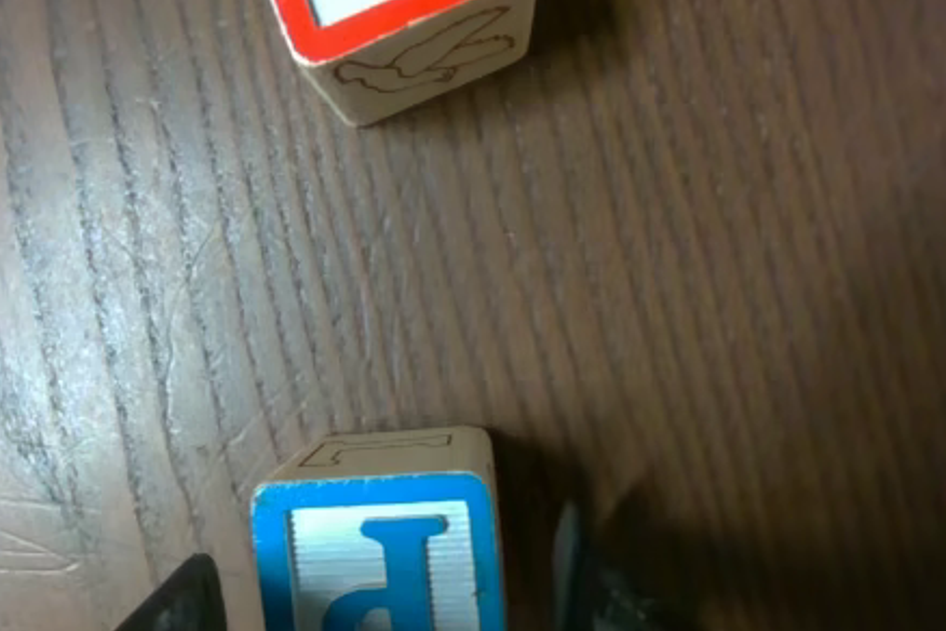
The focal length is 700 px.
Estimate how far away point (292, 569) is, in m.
0.09
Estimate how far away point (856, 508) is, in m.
0.10
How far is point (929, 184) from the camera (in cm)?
9.8
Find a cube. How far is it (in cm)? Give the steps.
Location: (374, 513)
Opposite edges: (261, 584), (500, 566)
Size in the image = √((500 - 261)² + (584 - 566)²) = 240 px
Physical size ≈ 2.9 cm
Depth = focal length × physical size / size in the image = 700 × 2.9 / 240 = 8.5 cm
